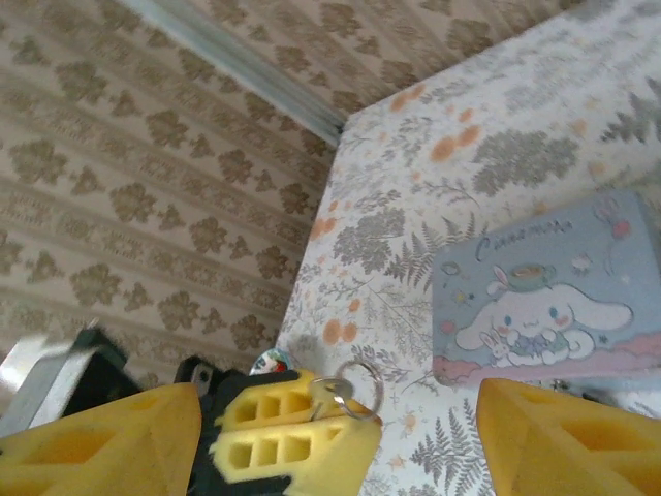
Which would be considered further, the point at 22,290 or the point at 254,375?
the point at 22,290

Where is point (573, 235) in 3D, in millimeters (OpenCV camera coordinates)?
(179, -9, 298)

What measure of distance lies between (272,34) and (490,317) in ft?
1.987

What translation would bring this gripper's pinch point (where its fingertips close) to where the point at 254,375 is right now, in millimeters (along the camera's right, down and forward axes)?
(-37, 22, 89)

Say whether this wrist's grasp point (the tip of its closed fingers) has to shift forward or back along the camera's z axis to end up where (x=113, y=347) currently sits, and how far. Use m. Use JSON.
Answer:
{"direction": "forward", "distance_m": 0.065}

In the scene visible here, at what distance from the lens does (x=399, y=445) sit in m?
0.434

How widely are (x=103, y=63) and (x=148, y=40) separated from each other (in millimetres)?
87

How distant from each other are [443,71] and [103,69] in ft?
1.775

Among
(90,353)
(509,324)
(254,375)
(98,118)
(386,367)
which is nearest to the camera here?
(90,353)

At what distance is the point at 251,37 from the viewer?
2.336 feet

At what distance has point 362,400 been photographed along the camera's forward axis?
50.0cm

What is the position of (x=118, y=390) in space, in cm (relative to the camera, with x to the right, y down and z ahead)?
(-8.3, 5.5, 15.4)

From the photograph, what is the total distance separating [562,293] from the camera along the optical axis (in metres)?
0.290

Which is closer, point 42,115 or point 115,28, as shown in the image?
point 42,115

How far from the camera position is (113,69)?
64.4cm

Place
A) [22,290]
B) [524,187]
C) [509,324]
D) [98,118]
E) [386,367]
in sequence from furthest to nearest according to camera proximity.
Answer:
[98,118] → [22,290] → [386,367] → [524,187] → [509,324]

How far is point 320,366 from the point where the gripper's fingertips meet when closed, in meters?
0.513

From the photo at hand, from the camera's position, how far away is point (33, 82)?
583 mm

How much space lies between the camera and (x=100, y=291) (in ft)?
2.043

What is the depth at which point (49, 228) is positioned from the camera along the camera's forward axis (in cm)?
58.7

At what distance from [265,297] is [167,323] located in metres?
0.188

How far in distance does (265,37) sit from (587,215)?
615mm

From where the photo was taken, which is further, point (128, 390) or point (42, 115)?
point (42, 115)

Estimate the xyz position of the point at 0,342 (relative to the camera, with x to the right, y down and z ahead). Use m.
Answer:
(-0.458, 0.130, 0.549)

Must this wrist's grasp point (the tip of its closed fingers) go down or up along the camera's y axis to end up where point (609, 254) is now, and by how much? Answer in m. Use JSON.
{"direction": "up", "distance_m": 0.031}

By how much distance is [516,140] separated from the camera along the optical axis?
0.469m

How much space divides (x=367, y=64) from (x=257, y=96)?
23.1 centimetres
